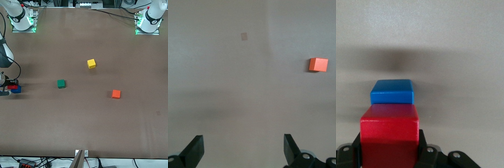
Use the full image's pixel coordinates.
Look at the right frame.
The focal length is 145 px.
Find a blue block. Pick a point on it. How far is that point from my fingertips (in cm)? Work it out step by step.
Where the fingertips would meet: pixel (392, 136), depth ~ 16.4 cm
Blue block: pixel (392, 91), depth ~ 16.5 cm
Ahead = object depth - fingertip depth = 16.5 - 16.4 = 0.1 cm
Right of the fingertips ~ 0.0 cm
Down from the fingertips ~ -5.1 cm
Total distance = sqrt(ahead**2 + right**2 + down**2) = sqrt(0.1**2 + 0.0**2 + (-5.1)**2) = 5.1 cm
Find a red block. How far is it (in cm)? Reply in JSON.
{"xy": [389, 137], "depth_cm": 12.2}
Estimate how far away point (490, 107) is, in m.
0.222
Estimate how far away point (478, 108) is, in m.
0.222
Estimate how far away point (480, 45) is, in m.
0.194
